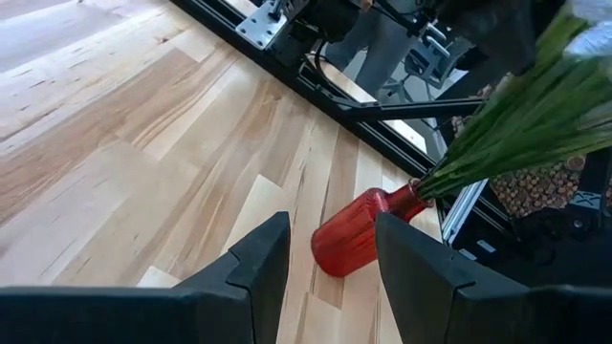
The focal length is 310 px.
### Measure how much further back point <17, 98> is relative to point <489, 152>.
[a] 0.019 m
[b] 0.032 m
[c] 0.053 m
b

### How far is the red vase located at <359, 234> to point <103, 56>?
[a] 0.314 m
[b] 0.207 m
a

### Is the red vase located at <359, 234> nearer the camera than point <562, 62> is?
[a] Yes
[b] No
b

### What is the depth value of point <99, 204>?
[a] 0.233 m
[b] 0.450 m
a

### Estimate how far from the lens point <390, 286> is.
[a] 0.090 m
[b] 0.197 m
a

### How far does the camera sit from point <103, 56>?
[a] 0.087 m
[b] 0.046 m
[c] 0.315 m
[d] 0.165 m
c

### Need depth of point <385, 303> from the camera.
[a] 0.171 m
[b] 0.344 m
b

